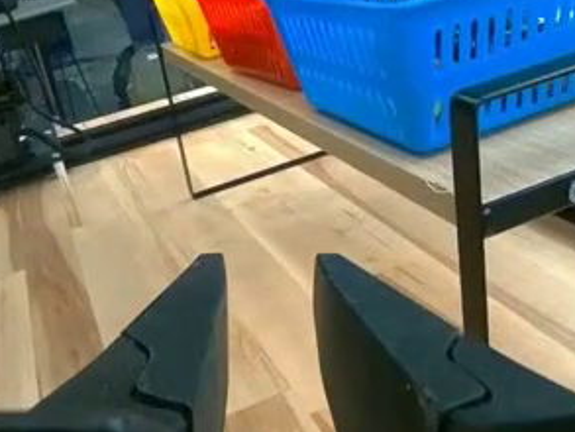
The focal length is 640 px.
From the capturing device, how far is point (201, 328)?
77mm

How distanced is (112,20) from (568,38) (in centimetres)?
357.6

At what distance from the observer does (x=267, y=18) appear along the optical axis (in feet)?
1.04

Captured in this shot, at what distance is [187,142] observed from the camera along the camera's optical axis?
0.74m

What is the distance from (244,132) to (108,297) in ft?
1.05

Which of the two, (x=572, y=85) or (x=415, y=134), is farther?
(x=572, y=85)

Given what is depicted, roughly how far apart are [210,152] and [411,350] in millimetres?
635

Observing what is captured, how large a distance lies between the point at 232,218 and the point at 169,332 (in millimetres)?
470

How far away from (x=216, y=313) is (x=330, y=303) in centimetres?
1.9

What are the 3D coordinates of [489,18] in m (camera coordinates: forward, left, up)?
(0.207, -0.064, 0.063)

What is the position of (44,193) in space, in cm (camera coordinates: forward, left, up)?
(67.0, 26.4, 2.4)

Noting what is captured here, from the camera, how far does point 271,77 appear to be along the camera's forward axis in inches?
13.74

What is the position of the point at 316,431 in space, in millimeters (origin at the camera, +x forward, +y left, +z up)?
(322, -13, -104)

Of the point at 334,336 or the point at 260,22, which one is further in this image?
the point at 260,22

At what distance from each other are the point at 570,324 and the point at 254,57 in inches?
8.82

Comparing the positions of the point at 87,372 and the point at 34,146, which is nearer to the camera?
the point at 87,372

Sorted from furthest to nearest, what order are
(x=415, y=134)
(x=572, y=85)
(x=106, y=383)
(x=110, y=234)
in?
(x=110, y=234) → (x=572, y=85) → (x=415, y=134) → (x=106, y=383)

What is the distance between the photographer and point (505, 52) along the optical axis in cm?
21.8

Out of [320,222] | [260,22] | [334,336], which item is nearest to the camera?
[334,336]

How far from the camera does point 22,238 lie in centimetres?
57.5

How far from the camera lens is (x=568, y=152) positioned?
0.701 feet

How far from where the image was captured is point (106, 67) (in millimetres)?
3516

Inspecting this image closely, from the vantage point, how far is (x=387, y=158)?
0.768 feet
